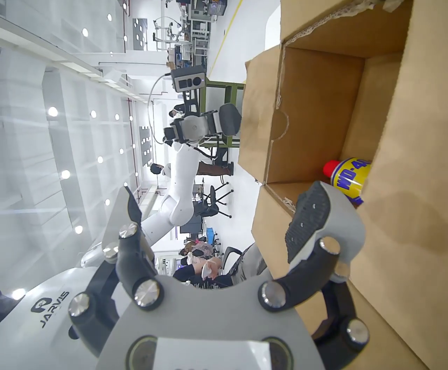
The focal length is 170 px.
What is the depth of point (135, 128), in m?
6.66
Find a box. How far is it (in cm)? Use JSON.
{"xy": [355, 80], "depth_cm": 25.6}
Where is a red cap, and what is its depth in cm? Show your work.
Position in the image: (331, 165)
Endpoints: (325, 175), (334, 160)
Size in pixels = √((334 - 325)² + (175 - 160)²) = 17 px
Actual size ≈ 2.9 cm
Depth = focal length × actual size / size in pixels = 170 × 2.9 / 17 = 29.0 cm
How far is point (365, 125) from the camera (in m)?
0.26
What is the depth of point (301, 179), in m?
0.32
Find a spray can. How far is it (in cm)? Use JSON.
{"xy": [347, 175], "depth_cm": 23.7}
